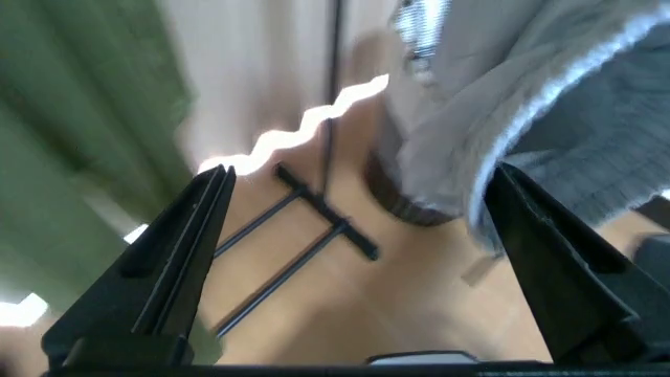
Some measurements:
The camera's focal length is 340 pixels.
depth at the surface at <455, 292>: 849 millimeters
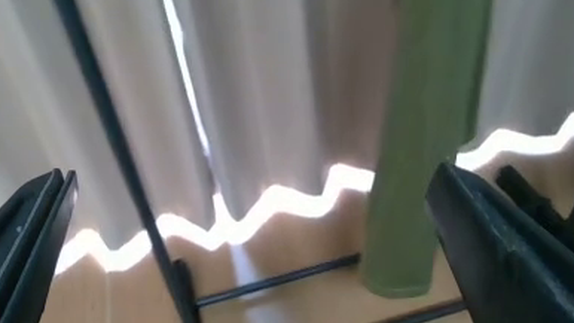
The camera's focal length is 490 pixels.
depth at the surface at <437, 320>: 888 millimeters
